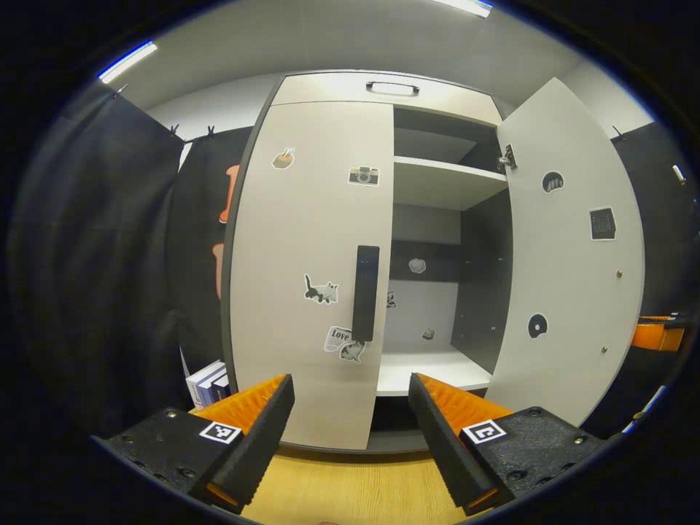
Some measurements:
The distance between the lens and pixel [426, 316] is 25.4 inches.
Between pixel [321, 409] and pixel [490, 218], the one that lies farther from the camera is pixel [490, 218].
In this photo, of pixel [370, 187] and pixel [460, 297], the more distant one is pixel [460, 297].
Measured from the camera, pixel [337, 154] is 14.0 inches away.
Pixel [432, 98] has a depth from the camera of 14.2 inches.
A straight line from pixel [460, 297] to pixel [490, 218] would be 10.9 inches long.
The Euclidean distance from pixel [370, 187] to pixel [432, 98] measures 11.9 inches.
